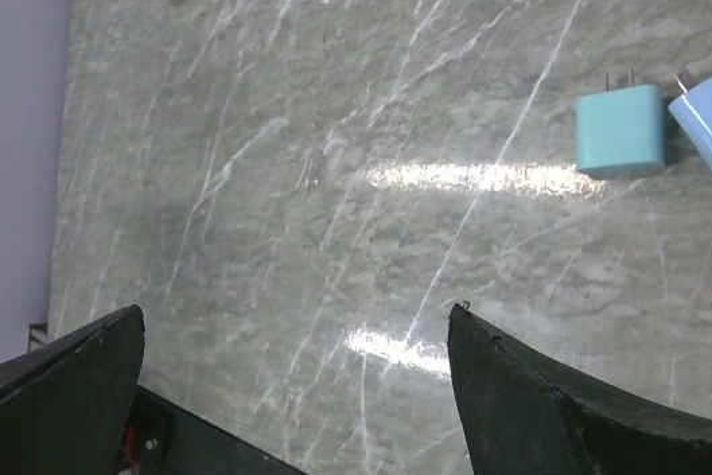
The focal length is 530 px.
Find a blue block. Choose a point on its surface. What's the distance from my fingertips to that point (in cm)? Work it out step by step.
Where the fingertips would meet: at (292, 318), depth ≈ 14.9 cm
Blue block: at (619, 121), depth ≈ 28.6 cm
Ahead = object depth - fingertip depth = 28.6 - 14.9 = 13.7 cm
Right of the fingertips ≈ 17.3 cm
Down from the fingertips ≈ -9.0 cm
Distance = sqrt(ahead^2 + right^2 + down^2) = sqrt(13.7^2 + 17.3^2 + (-9.0)^2) = 23.8 cm
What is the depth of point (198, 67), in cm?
57.5
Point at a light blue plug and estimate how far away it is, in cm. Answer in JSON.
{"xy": [700, 111], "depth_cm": 25.1}
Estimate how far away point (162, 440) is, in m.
0.586
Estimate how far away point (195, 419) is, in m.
0.561
